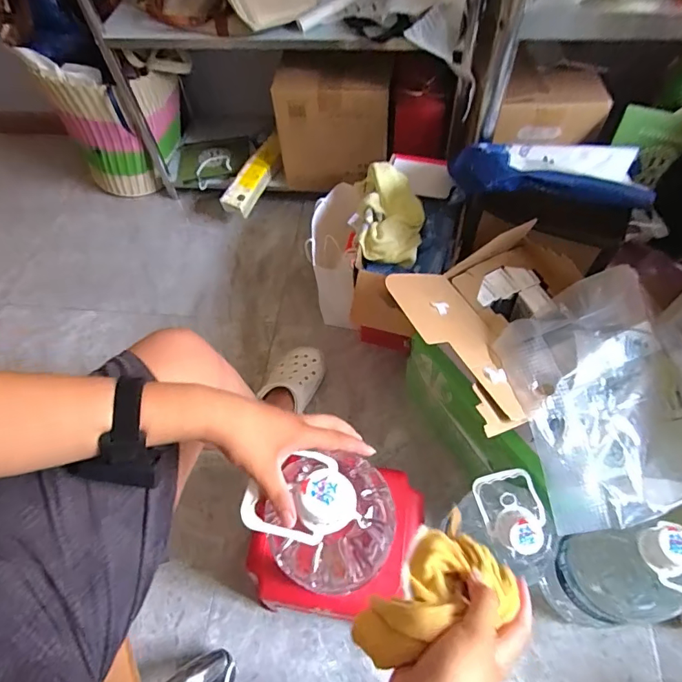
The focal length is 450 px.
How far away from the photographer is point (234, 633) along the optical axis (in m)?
0.827

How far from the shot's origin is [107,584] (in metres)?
0.422

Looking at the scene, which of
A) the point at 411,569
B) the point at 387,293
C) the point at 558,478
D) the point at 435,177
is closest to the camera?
the point at 411,569

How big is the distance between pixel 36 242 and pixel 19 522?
4.631ft

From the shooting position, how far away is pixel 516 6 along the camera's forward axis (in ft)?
2.523

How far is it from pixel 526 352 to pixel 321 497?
372 mm

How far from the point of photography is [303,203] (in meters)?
1.394

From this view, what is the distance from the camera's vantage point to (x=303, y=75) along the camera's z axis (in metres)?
1.057

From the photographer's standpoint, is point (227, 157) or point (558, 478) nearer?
point (558, 478)

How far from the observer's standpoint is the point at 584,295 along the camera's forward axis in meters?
0.634

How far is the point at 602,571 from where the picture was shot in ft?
2.058

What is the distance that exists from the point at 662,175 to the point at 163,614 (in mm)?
1349

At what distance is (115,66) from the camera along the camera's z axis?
1.119 m

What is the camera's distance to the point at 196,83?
4.560ft

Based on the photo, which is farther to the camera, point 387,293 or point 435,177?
point 435,177

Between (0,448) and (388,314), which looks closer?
(0,448)

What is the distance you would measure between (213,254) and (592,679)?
4.182 feet

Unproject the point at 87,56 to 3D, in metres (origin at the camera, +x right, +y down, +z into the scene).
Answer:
(-0.625, -0.702, 1.112)

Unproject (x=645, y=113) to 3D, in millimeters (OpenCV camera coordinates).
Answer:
(639, -477, 946)

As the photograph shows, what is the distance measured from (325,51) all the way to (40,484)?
1.019m

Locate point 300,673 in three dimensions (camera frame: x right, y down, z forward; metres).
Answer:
(-0.071, 0.582, 0.789)

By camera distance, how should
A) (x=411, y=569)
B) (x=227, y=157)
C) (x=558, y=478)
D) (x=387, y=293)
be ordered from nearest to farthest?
(x=411, y=569) → (x=558, y=478) → (x=387, y=293) → (x=227, y=157)

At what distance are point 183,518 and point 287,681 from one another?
35.0 centimetres
